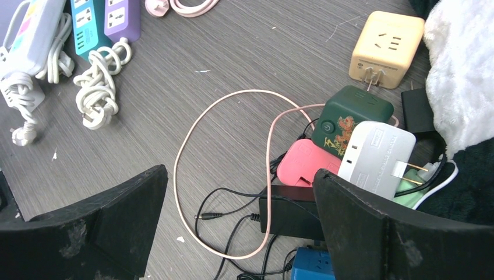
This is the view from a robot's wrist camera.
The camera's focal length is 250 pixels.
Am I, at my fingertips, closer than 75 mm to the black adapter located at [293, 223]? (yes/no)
No.
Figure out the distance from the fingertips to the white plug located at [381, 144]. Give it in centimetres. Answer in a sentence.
Measured at the fingertips, my distance to the white plug located at [381, 144] is 13.1 cm.
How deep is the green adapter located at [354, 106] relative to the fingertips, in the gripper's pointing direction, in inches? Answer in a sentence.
The axial distance from the jaws to the green adapter located at [354, 106] is 3.7 in.
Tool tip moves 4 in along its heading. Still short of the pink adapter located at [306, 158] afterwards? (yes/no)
No.
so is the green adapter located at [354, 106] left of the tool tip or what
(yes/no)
No.
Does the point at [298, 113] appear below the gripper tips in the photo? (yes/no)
No.
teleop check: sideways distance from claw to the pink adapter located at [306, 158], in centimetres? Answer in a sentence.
The left-right offset of the pink adapter located at [306, 158] with respect to the end effector is 7.1 cm right.
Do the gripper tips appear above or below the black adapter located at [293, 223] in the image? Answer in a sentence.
The gripper tips appear above the black adapter located at [293, 223] in the image.
